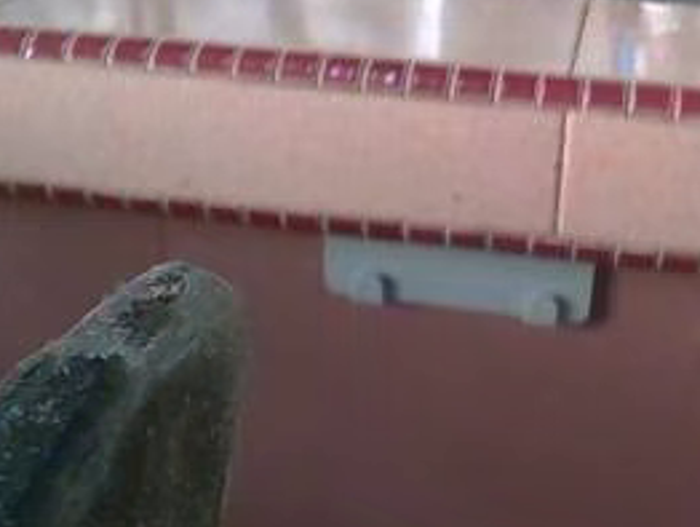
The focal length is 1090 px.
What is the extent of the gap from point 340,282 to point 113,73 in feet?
0.531

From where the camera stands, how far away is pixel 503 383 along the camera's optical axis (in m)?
0.591

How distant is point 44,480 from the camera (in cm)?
6.7

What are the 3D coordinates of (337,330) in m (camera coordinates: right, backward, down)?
(-0.005, -0.600, 0.037)

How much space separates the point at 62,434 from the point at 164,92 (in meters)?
0.438

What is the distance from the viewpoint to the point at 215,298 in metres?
0.097

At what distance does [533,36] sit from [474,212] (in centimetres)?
9.5

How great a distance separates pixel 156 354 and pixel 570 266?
1.553 ft

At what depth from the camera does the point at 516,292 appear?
0.556 meters

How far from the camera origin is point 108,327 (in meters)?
0.084

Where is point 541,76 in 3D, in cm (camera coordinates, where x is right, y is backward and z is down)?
(8.3, -46.1, -8.1)

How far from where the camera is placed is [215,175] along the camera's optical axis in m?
0.508

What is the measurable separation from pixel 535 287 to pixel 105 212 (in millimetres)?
233

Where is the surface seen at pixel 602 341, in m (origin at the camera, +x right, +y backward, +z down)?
(0.135, -0.561, 0.041)

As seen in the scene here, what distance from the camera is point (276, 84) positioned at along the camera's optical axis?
479 mm

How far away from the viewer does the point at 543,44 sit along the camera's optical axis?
19.59 inches

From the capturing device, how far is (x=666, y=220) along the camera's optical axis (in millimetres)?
462

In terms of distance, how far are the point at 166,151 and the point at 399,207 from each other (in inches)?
4.33
